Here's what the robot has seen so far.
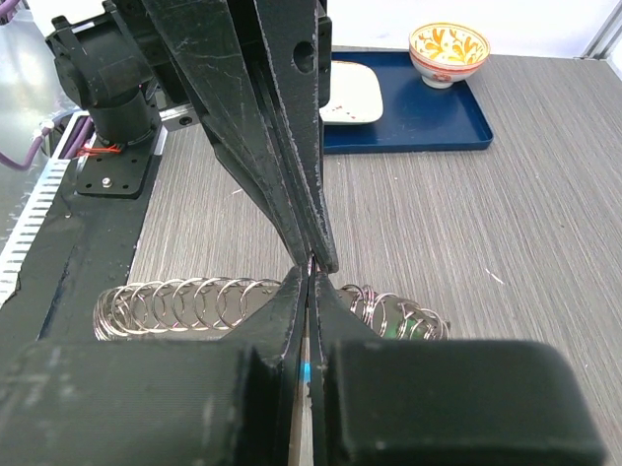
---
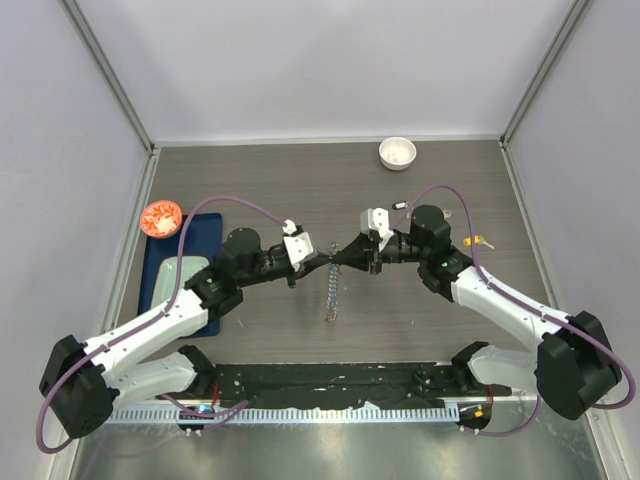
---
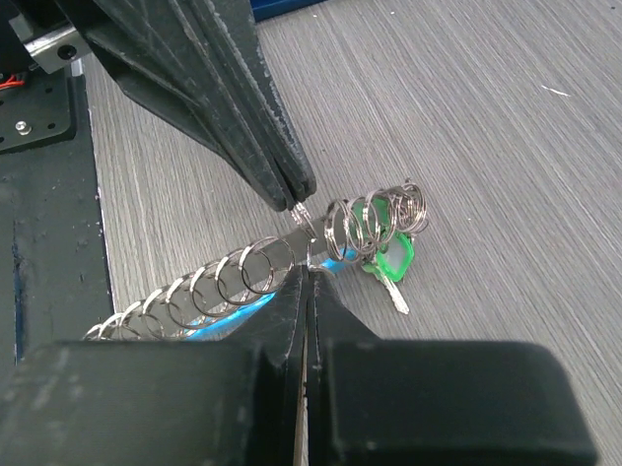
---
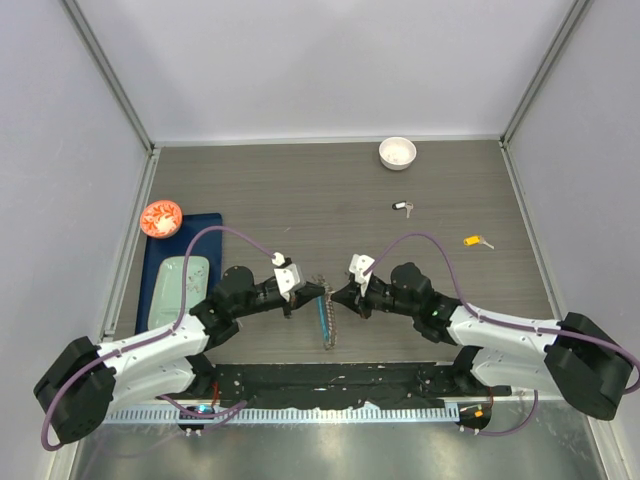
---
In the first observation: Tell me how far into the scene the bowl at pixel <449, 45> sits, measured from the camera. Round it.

58cm

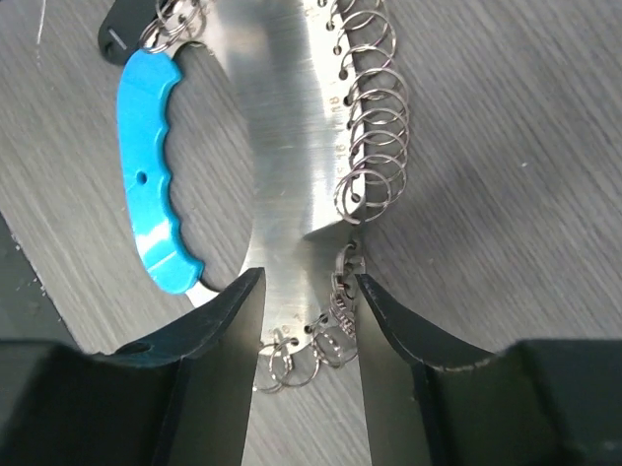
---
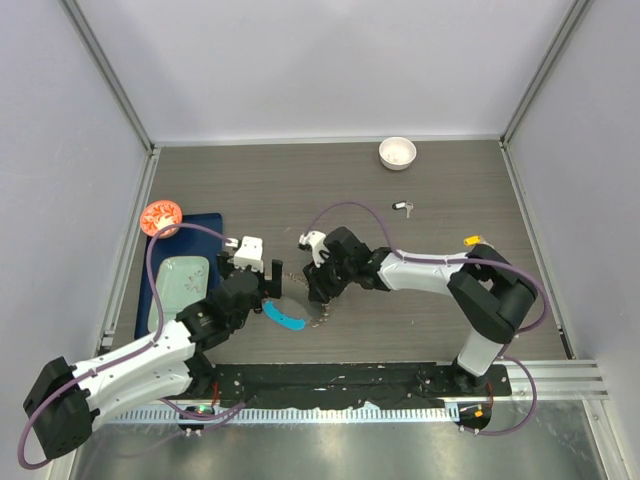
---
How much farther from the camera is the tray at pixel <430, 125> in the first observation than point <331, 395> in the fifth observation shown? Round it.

35cm

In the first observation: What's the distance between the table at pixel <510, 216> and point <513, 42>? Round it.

43cm

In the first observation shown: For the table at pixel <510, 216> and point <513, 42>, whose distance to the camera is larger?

Point <513, 42>

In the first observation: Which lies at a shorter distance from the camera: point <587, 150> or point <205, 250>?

Point <205, 250>

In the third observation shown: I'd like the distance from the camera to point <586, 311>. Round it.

24cm

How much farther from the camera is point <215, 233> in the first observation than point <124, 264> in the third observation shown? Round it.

14cm

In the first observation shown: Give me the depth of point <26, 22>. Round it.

60cm

